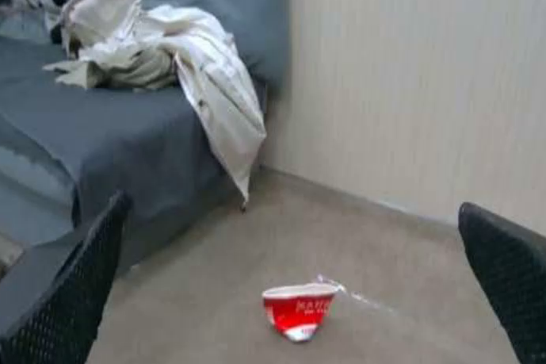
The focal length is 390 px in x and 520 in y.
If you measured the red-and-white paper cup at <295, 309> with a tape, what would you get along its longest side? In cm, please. 12.5
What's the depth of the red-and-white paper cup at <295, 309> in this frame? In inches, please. 31.3
